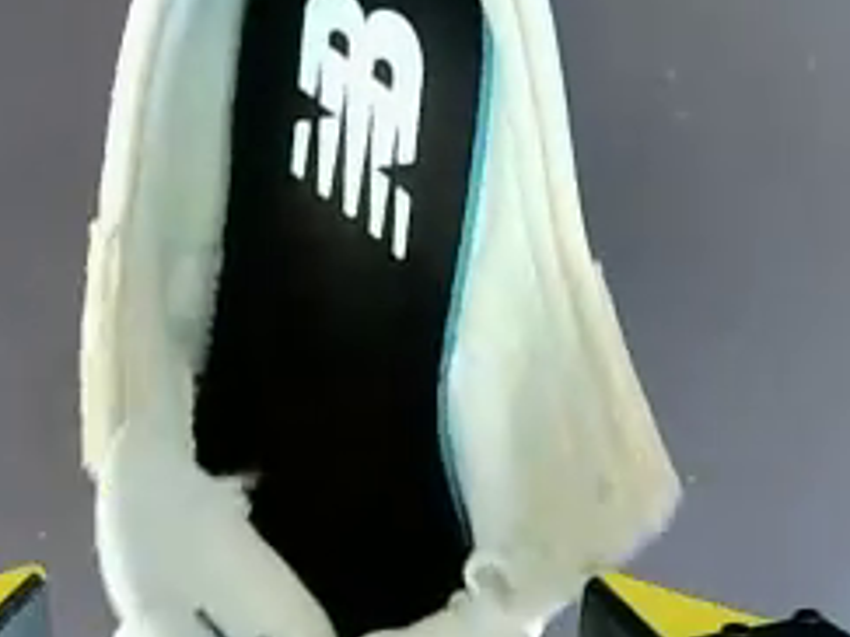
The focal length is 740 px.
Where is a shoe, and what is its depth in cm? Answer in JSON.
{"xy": [376, 442], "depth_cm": 17.0}
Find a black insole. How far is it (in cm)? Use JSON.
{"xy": [365, 29], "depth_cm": 15.3}
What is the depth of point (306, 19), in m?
0.155
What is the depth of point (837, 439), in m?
0.218
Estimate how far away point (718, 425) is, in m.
0.217
